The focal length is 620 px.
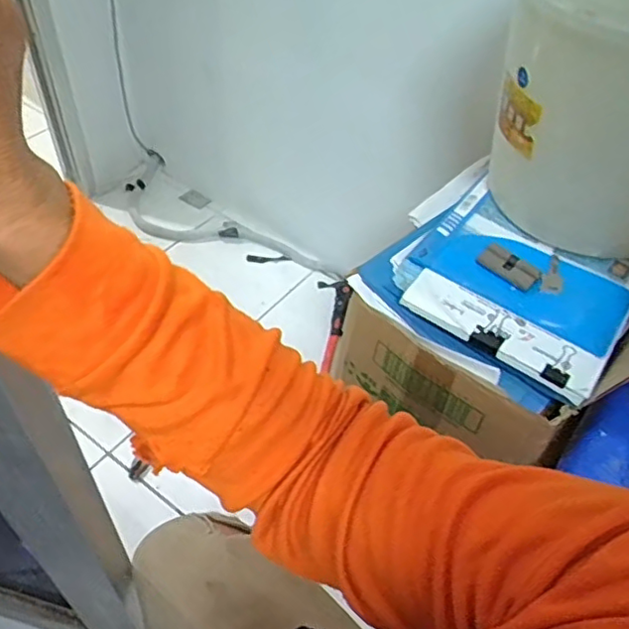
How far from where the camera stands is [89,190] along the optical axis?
1490 mm

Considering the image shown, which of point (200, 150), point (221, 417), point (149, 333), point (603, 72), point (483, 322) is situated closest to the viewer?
point (149, 333)

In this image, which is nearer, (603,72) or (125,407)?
(125,407)

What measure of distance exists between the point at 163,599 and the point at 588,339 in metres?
0.507

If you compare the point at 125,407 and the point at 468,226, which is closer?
the point at 125,407

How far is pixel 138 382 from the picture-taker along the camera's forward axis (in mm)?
306

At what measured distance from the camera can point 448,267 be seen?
70.0cm

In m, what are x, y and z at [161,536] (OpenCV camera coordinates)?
(-0.163, 0.236, 0.660)

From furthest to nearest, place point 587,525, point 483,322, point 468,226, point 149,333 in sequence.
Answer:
1. point 468,226
2. point 483,322
3. point 149,333
4. point 587,525

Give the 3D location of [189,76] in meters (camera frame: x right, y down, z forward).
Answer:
(-0.275, -0.525, 1.373)

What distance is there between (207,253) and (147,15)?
51.8 cm

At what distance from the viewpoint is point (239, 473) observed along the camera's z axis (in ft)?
1.164

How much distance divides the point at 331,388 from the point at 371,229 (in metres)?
1.049

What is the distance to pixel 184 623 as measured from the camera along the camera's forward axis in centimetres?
59.9

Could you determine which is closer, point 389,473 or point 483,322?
point 389,473

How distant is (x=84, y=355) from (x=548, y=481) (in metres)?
0.227

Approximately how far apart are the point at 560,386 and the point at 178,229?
1.035 meters

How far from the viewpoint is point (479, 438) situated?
67.7cm

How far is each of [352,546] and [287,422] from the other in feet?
0.241

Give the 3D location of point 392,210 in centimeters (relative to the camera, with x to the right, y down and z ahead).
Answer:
(16.2, -21.6, 129.3)

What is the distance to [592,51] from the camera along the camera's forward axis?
1.743 feet

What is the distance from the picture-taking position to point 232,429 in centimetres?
32.9

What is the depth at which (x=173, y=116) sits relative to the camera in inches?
57.72
